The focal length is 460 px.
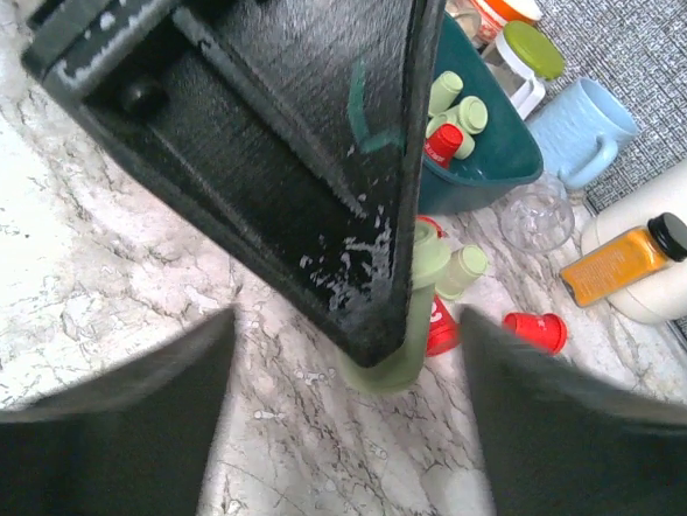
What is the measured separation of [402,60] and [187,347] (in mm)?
79

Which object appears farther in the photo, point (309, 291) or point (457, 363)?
point (457, 363)

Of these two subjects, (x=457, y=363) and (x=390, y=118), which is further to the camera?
(x=457, y=363)

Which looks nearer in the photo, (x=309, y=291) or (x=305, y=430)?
(x=309, y=291)

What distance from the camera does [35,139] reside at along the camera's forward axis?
0.919 ft

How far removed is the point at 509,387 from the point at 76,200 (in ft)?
0.88

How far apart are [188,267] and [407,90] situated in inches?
9.09

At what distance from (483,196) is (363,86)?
12.88 inches

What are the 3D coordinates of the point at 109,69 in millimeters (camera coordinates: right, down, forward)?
(-35, -28, 69)

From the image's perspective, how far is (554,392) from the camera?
0.08 metres

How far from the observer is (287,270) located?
9.4 centimetres

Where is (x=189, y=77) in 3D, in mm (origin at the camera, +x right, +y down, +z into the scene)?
(-27, -31, 80)

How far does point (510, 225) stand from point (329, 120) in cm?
40.4

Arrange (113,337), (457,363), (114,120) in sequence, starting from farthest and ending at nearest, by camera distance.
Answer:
(457,363), (113,337), (114,120)

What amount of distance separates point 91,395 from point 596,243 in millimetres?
499

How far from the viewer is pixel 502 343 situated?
0.352ft

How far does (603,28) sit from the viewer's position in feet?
1.85

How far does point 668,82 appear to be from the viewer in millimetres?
523

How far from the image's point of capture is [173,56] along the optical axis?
78mm

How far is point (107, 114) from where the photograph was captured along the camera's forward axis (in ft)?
0.25

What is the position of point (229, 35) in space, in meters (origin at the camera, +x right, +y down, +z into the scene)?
(-0.020, -0.038, 0.079)

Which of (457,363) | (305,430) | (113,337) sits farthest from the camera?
(457,363)

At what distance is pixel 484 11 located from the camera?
1.851 ft
